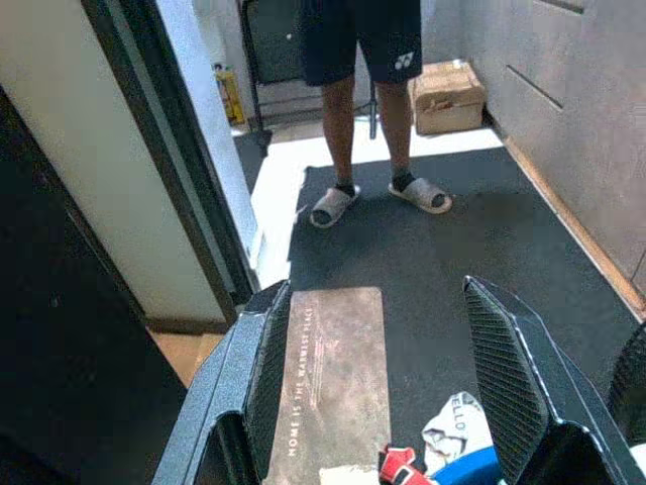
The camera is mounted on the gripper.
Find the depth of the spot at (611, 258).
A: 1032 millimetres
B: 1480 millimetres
A
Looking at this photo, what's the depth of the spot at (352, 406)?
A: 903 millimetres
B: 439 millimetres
A
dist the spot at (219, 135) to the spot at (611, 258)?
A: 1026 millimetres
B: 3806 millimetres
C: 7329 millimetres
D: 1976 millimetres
A
